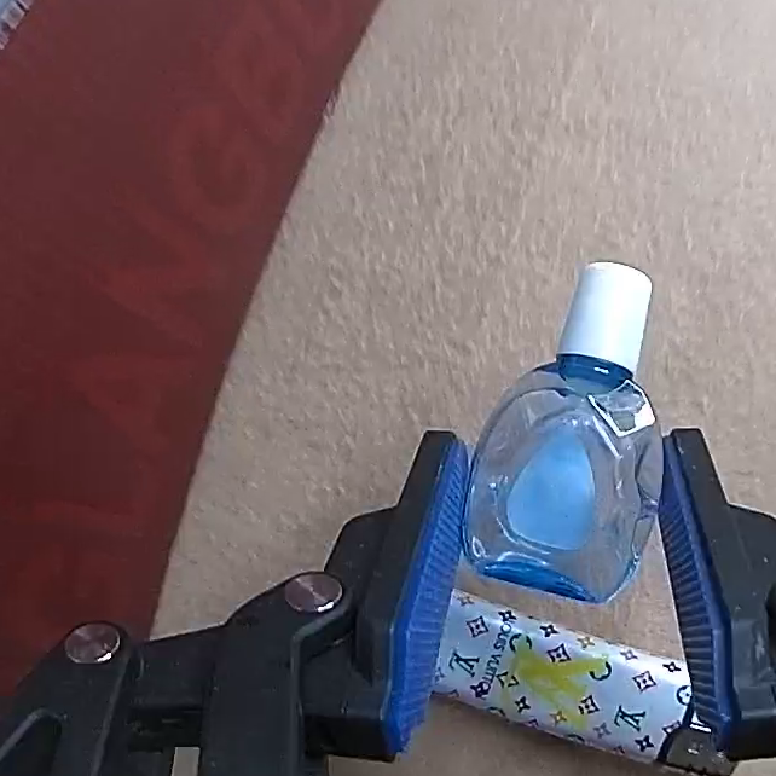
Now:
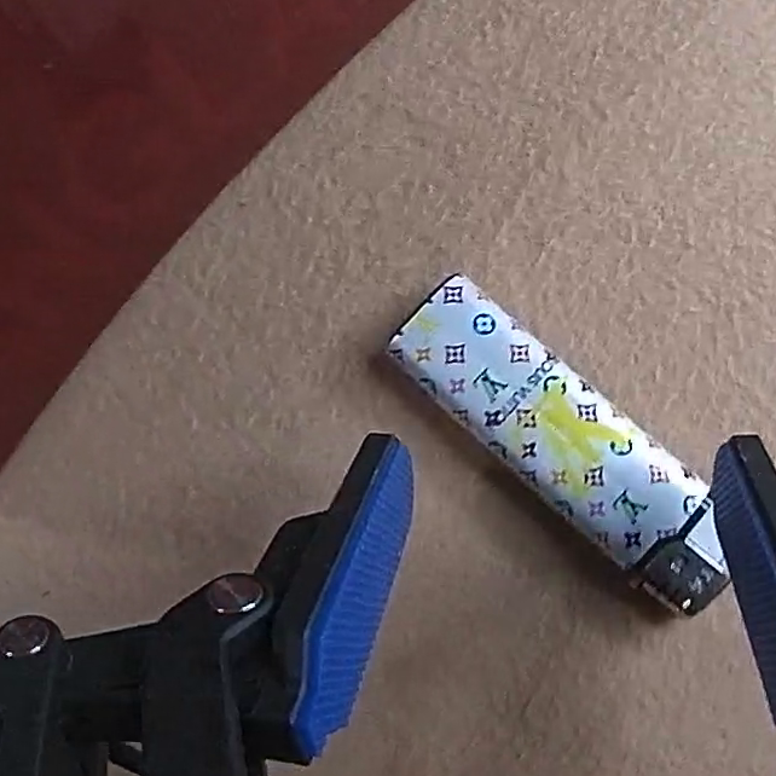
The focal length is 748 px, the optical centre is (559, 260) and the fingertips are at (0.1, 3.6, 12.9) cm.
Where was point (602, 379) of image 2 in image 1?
[560, 620]
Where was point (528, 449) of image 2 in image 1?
[521, 704]
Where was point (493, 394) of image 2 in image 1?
[470, 670]
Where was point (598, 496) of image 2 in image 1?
[598, 720]
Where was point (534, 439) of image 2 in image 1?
[523, 694]
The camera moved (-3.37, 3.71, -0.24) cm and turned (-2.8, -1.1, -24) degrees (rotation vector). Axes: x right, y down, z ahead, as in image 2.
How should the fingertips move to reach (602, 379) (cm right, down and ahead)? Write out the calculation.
In image 1: (560, 620)
Lens distortion: too large to triangulate
Depth by eye ≈ 15.3 cm
Right of the camera = (x - centre x) × depth / focal length = (602 - 559) × 15.3 / 748 = 0.9 cm
Down from the camera = (y - centre y) × depth / focal length = (379 - 260) × 15.3 / 748 = 2.4 cm
Offset = (right, down, depth) - fingertips = (0.9, 2.4, 15.3) - (0.1, 3.6, 12.9) = (0.8, -1.2, 2.4) cm
Is that point where the fingertips would close? no
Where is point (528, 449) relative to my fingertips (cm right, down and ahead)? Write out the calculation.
In image 1: (521, 704)
Lens distortion: too large to triangulate
Depth by eye ≈ 13.8 cm
Right of the camera = (x - centre x) × depth / focal length = (528 - 559) × 13.8 / 748 = -0.6 cm
Down from the camera = (y - centre y) × depth / focal length = (449 - 260) × 13.8 / 748 = 3.5 cm
Offset = (right, down, depth) - fingertips = (-0.6, 3.5, 13.8) - (0.1, 3.6, 12.9) = (-0.7, -0.1, 0.9) cm
Is that point where the fingertips would close? maybe
